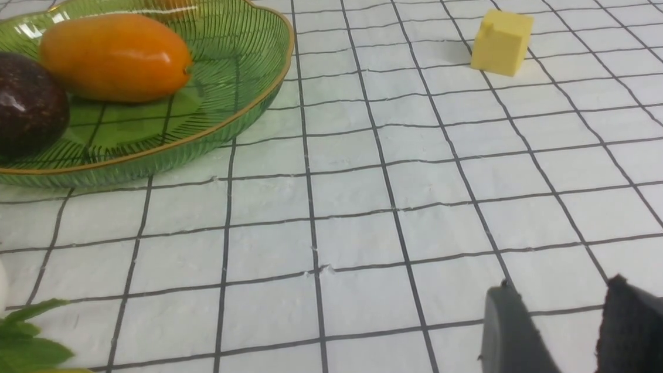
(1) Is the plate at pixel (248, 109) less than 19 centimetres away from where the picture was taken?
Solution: No.
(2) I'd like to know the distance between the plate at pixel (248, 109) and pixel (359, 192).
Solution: Straight line: 8.2 centimetres.
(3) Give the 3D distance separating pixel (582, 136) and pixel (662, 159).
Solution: roughly 4.8 centimetres
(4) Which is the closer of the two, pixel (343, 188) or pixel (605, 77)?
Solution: Pretty sure it's pixel (343, 188).
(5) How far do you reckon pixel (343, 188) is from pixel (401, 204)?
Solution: Somewhere around 3.7 centimetres.
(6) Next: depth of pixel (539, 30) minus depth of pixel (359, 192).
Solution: By about 14.4 centimetres.
